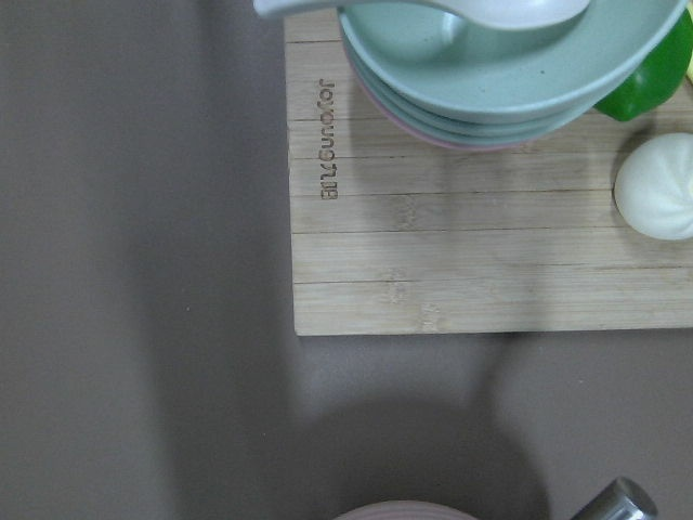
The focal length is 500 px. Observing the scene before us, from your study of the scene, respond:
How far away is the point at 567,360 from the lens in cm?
32.2

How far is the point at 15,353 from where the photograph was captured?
0.33 meters

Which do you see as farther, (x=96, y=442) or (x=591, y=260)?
(x=96, y=442)

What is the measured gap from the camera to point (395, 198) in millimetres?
307

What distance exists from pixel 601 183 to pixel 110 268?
1.027 feet

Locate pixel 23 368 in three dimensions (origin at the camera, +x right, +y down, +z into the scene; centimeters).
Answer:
(-21.6, 7.4, 33.3)

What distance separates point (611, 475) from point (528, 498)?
56mm

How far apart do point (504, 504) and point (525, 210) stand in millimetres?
194

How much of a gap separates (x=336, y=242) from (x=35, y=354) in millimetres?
215

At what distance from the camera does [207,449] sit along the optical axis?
1.096 ft

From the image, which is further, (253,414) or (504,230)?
(253,414)

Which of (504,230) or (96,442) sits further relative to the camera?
(96,442)

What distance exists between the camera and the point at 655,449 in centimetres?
32.5

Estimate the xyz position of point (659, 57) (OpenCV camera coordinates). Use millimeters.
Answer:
(157, -101, 250)

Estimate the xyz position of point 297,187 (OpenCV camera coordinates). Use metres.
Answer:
(-0.031, -0.043, 0.308)

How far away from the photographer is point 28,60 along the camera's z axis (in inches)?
12.38

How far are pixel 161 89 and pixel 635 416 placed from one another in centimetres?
36.8

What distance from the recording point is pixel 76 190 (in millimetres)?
321

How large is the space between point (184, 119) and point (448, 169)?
16.8cm

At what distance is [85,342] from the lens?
33.0 cm

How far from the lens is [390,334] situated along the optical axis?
0.32m
